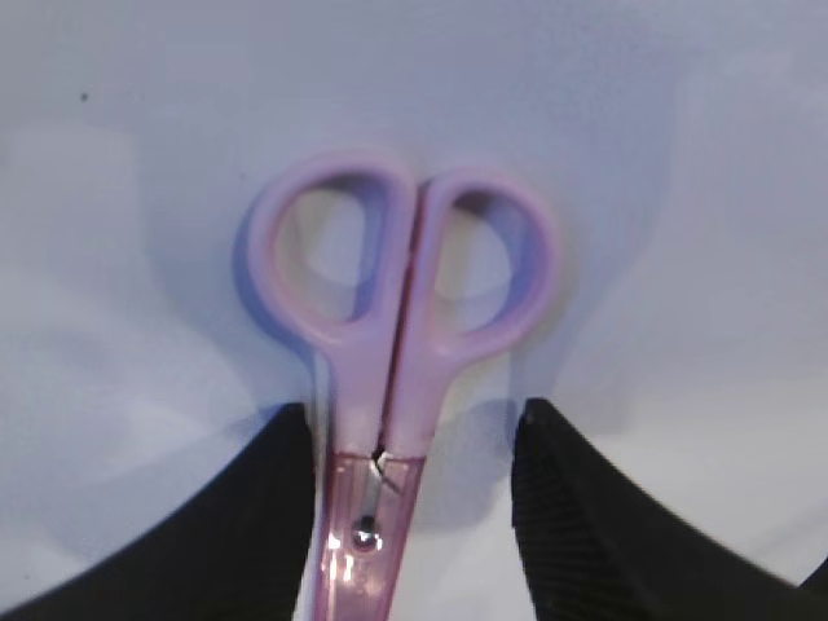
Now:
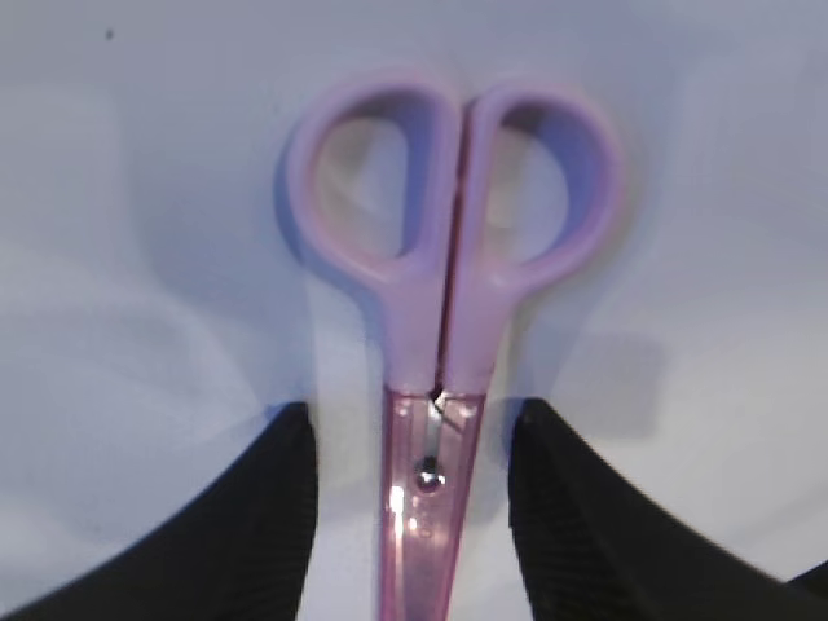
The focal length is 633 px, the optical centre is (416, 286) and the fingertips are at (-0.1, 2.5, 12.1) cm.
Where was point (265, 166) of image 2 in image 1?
[227, 233]
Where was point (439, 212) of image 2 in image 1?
[390, 284]
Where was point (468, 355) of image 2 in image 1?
[411, 418]
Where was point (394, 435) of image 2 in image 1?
[334, 492]
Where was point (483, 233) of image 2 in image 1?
[430, 305]
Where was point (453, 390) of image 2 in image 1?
[394, 451]
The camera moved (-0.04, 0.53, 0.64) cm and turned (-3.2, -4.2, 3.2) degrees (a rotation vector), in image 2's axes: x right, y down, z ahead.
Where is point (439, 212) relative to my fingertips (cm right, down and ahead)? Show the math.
In image 1: (390, 284)
Lens distortion: small
Without the rotation = (390, 284) rotated by (3.2, 4.2, -3.2) degrees = (435, 249)
Parallax in y = 249 - 212 = 37 px
Pixels from centre = 249 - 286 = -37 px
Depth = (focal length * move down - pixels from centre * move ahead) / parallax = (633 * 0.53 - (-37) * 0.64) / 37 = (335.49 - (-23.68)) / 37 = 359.17 / 37 = 9.7 cm
Right of the camera = (x - centre x) * depth / focal length = (439 - 416) * 9.7 / 633 = 0.4 cm
Down from the camera = (y - centre y) * depth / focal length = (212 - 286) * 9.7 / 633 = -1.1 cm
From the fingertips = (right, down, depth) - fingertips = (0.4, -1.1, 9.7) - (-0.1, 2.5, 12.1) = (0.5, -3.6, -2.4) cm
Would the fingertips close on that exact spot? no
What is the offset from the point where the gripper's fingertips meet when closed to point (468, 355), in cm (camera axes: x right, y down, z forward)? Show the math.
In image 1: (411, 418)
Lens distortion: small
Without the rotation = (411, 418) rotated by (3.2, 4.2, -3.2) degrees = (464, 381)
Parallax in y = 381 - 355 = 26 px
Pixels from centre = 381 - 286 = 95 px
Depth = (focal length * move down - pixels from centre * move ahead) / parallax = (633 * 0.53 - 95 * 0.64) / 26 = (335.49 - 60.8) / 26 = 274.69 / 26 = 10.6 cm
Right of the camera = (x - centre x) * depth / focal length = (468 - 416) * 10.6 / 633 = 0.9 cm
Down from the camera = (y - centre y) * depth / focal length = (355 - 286) * 10.6 / 633 = 1.2 cm
From the fingertips = (right, down, depth) - fingertips = (0.9, 1.2, 10.6) - (-0.1, 2.5, 12.1) = (1.0, -1.3, -1.5) cm
Would the fingertips close on that exact spot? no
